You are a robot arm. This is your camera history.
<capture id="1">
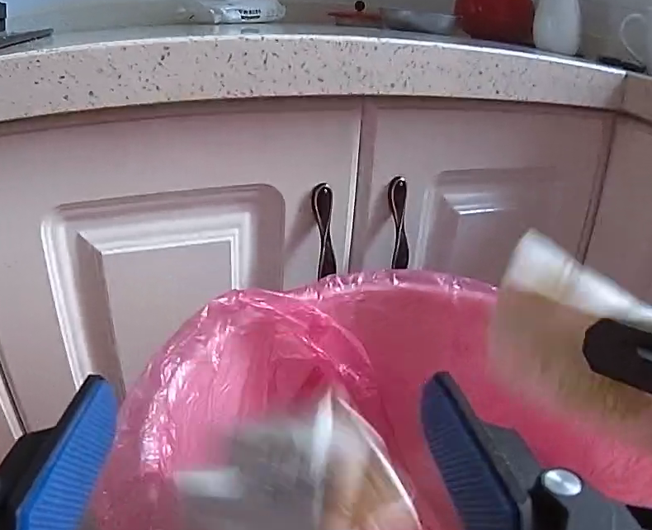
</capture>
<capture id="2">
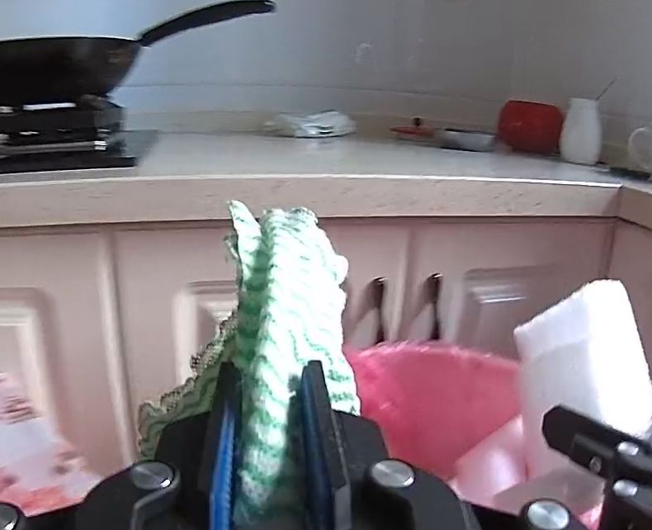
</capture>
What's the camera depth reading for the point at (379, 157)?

60.3cm.

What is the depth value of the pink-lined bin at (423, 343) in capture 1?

29.0cm.

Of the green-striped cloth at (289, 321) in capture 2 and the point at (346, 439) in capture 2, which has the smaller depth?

The point at (346, 439) in capture 2.

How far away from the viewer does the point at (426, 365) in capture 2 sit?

41.2cm.

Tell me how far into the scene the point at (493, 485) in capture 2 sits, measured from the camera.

32.0cm.

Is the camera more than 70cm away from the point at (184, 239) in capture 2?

No.

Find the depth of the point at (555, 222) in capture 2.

54.5cm.

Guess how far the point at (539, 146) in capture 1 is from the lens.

43.0cm.

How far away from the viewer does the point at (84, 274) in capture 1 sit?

33.2cm.

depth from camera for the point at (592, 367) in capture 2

18.3cm.

